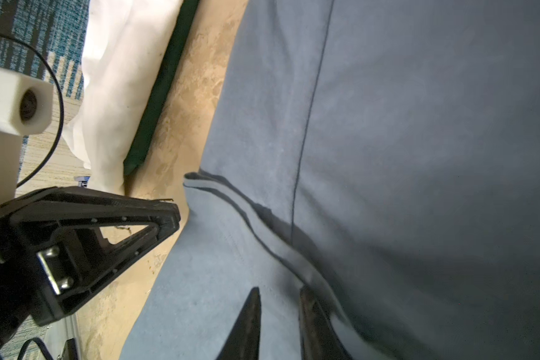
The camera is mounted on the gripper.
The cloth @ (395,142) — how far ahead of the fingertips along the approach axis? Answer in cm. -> 1.9
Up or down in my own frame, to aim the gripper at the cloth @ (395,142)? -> up
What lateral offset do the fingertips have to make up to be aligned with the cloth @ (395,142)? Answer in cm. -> right: 4.7
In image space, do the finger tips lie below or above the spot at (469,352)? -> above
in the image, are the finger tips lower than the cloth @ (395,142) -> yes
